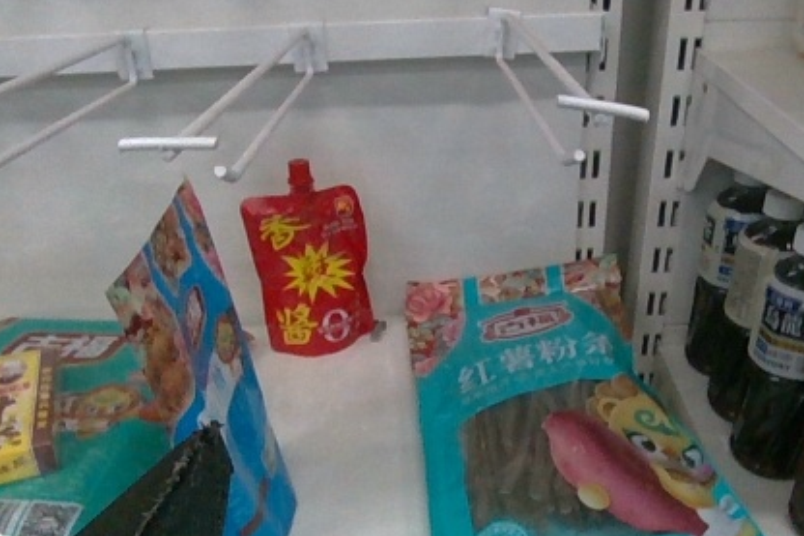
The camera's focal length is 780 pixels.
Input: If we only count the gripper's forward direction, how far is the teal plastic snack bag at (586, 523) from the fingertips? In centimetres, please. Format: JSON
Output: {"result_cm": 25.0}
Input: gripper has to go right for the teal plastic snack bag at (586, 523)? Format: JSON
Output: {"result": true}
